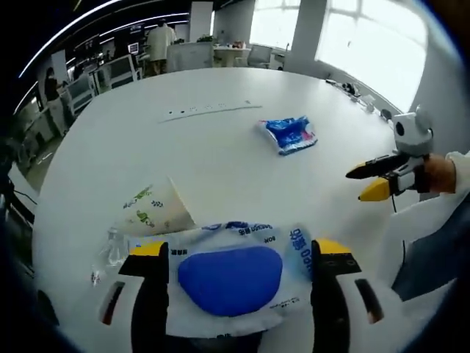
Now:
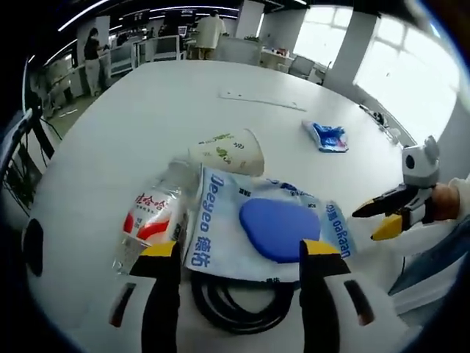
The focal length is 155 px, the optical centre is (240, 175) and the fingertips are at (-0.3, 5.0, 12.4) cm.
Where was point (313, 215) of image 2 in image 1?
[272, 252]
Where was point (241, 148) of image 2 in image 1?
[160, 206]
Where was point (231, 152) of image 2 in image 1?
[151, 214]
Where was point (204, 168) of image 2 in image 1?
[128, 241]
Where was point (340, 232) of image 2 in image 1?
[310, 263]
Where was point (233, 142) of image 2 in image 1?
[151, 200]
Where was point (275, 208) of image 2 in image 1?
[219, 259]
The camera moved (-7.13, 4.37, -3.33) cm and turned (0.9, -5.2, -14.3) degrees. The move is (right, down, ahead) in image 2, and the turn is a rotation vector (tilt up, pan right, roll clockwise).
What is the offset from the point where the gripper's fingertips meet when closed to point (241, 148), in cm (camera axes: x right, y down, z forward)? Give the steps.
In image 1: (160, 206)
Lens distortion: too large to triangulate
Estimated depth: about 17.4 cm
Right of the camera = (x - centre x) * depth / focal length = (241 - 240) * 17.4 / 155 = 0.1 cm
Down from the camera = (y - centre y) * depth / focal length = (148 - 175) * 17.4 / 155 = -3.0 cm
From the fingertips = (right, down, depth) - fingertips = (0.1, -3.0, 17.4) - (-0.3, 5.0, 12.4) = (0.4, -8.0, 5.0) cm
Between the fingers? no
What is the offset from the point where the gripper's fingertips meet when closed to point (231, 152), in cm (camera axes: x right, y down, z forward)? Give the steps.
In image 1: (151, 214)
Lens distortion: too large to triangulate
Estimated depth: about 17.1 cm
Right of the camera = (x - centre x) * depth / focal length = (231 - 240) * 17.1 / 155 = -1.0 cm
Down from the camera = (y - centre y) * depth / focal length = (152 - 175) * 17.1 / 155 = -2.5 cm
From the fingertips = (right, down, depth) - fingertips = (-1.0, -2.5, 17.1) - (-0.3, 5.0, 12.4) = (-0.7, -7.5, 4.7) cm
Between the fingers? no
